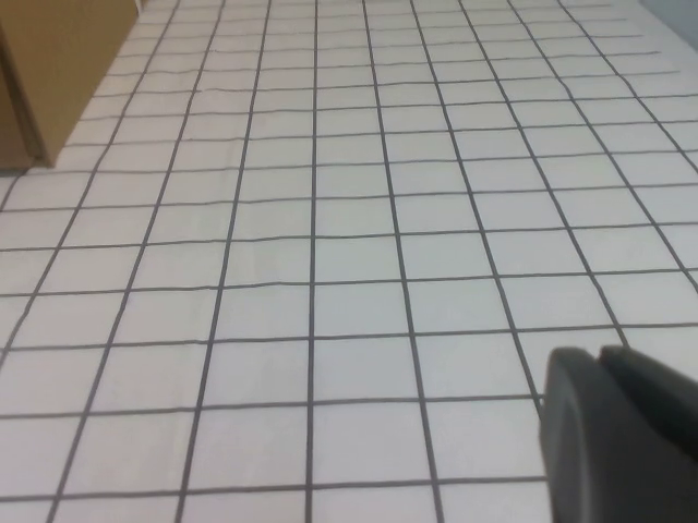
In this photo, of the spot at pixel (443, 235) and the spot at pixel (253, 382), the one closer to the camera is the spot at pixel (253, 382).
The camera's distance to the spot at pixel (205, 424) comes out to 27 centimeters.
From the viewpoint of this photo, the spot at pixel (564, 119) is 46 centimeters away.
